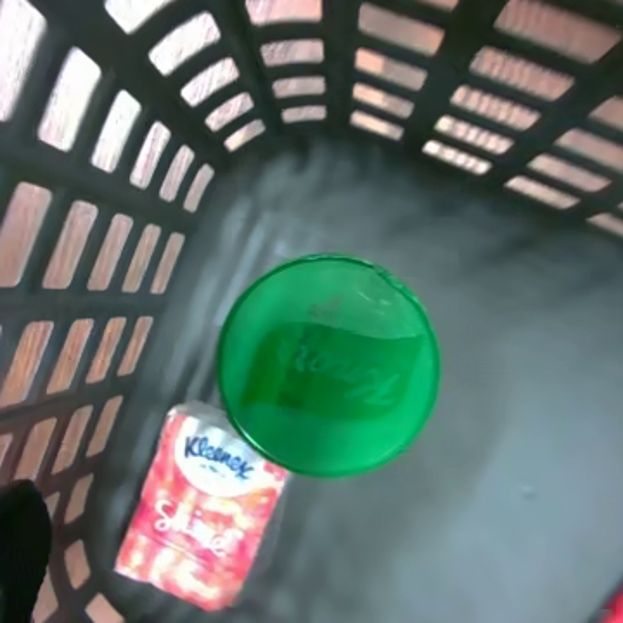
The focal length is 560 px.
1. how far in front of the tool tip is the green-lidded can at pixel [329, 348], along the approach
70 mm forward.
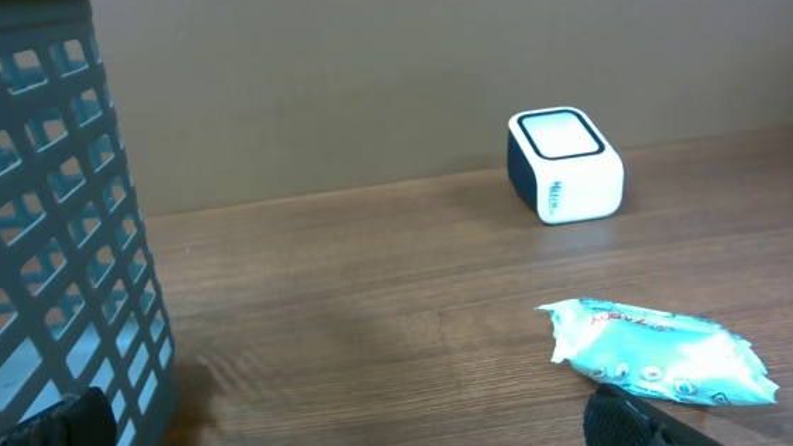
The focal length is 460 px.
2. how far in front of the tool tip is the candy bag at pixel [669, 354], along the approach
148 mm forward.
